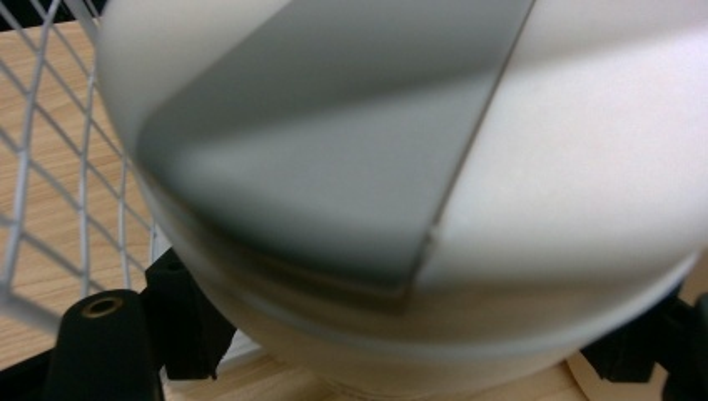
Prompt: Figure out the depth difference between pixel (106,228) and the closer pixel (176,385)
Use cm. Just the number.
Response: 5.2

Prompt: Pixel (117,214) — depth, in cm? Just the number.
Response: 18.9

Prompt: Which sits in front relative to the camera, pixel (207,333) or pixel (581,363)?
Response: pixel (207,333)

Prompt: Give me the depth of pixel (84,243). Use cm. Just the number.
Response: 10.7

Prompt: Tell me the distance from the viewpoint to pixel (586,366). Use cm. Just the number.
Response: 13.6

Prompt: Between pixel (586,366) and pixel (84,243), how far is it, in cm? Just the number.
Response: 17.8

